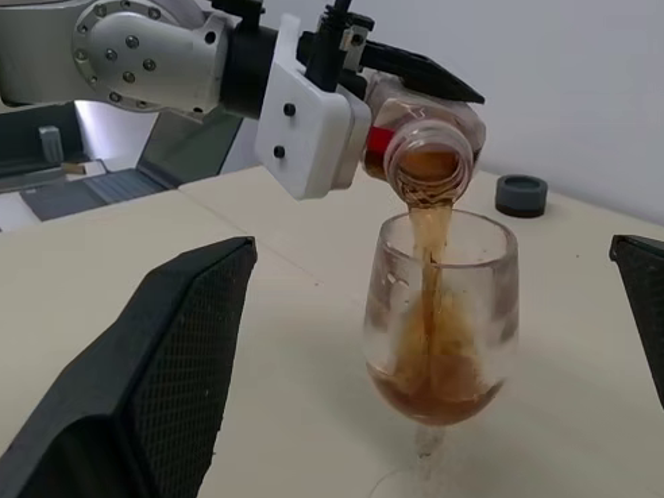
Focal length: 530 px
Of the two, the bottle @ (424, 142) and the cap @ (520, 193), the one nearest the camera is the bottle.
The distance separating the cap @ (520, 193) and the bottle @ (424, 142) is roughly 456 millimetres.
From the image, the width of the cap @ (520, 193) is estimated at 61 millimetres.
